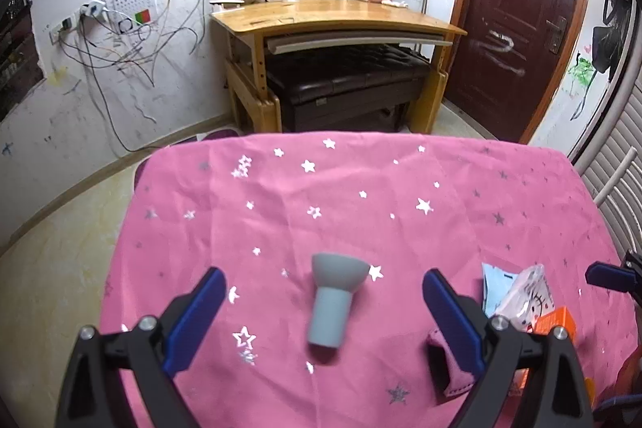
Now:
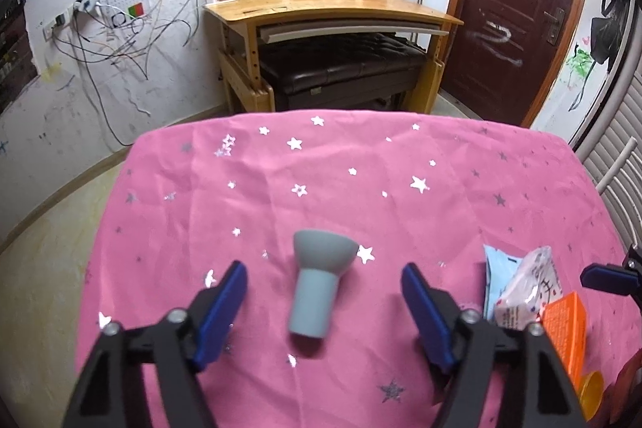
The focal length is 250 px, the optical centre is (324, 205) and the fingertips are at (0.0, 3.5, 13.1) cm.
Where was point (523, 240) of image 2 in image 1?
[519, 257]
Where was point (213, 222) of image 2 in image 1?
[234, 241]
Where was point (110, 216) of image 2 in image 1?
[129, 231]
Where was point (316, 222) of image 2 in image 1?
[330, 242]
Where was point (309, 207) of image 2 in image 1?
[323, 228]
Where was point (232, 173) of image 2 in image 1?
[250, 194]
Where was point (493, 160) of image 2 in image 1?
[493, 179]
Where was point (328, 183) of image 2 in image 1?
[340, 205]
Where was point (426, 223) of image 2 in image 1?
[430, 243]
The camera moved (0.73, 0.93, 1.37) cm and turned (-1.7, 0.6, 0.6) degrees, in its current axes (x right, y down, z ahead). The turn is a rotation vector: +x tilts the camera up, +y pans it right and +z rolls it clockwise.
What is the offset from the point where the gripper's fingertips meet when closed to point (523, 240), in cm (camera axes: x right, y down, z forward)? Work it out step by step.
Same point in image 1: (519, 257)
Lens distortion: too large to triangulate
Estimated depth ≈ 14.8 cm
Right of the camera ≈ 15.6 cm
Down from the camera ≈ 2.8 cm
From the fingertips = (right, down, depth) - fingertips = (15.6, 2.8, 14.8) - (0.0, 3.5, 13.1) = (15.6, -0.7, 1.7) cm
If I closed now, would that point be between the fingertips? no
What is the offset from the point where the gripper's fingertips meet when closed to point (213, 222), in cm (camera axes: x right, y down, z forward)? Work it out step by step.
Same point in image 1: (234, 241)
Lens distortion: too large to triangulate
Estimated depth ≈ 14.5 cm
Right of the camera ≈ -6.9 cm
Down from the camera ≈ 1.1 cm
From the fingertips = (right, down, depth) - fingertips = (-6.9, 1.1, 14.5) - (0.0, 3.5, 13.1) = (-6.9, -2.4, 1.4) cm
If I closed now, would that point be between the fingertips? no
